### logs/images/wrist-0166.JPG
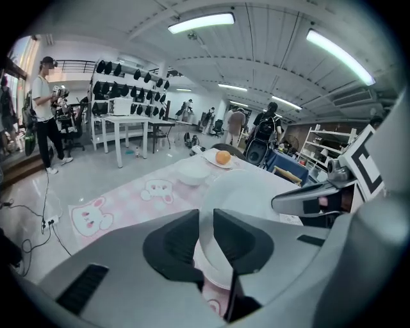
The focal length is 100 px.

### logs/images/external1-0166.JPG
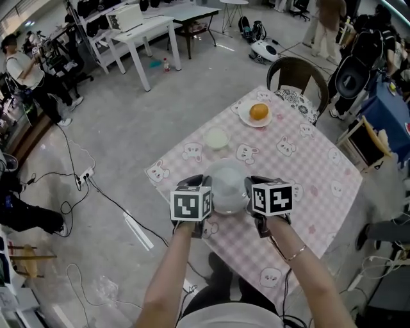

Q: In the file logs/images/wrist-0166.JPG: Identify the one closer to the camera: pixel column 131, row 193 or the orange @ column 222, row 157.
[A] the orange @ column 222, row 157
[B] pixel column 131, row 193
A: B
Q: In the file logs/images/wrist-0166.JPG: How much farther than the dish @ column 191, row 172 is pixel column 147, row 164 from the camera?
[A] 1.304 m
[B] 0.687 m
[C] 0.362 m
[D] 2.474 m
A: A
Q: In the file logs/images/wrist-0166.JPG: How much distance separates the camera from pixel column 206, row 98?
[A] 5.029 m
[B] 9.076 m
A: A
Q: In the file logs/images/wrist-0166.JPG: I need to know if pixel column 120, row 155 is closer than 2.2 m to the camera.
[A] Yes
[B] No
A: A
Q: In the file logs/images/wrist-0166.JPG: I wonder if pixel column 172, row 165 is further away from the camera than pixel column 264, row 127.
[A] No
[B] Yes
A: A
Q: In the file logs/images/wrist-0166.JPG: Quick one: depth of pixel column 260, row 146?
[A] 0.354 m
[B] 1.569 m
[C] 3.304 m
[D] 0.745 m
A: B
